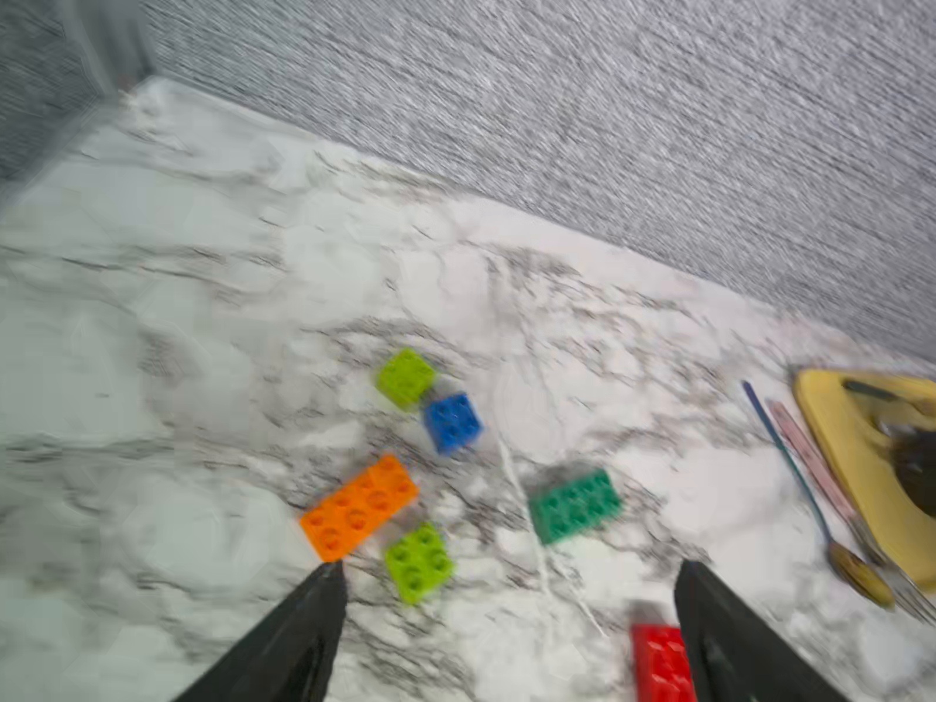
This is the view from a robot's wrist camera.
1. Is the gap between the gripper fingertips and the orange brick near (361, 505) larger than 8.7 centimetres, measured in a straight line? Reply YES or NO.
YES
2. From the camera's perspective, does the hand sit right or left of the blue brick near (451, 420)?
right
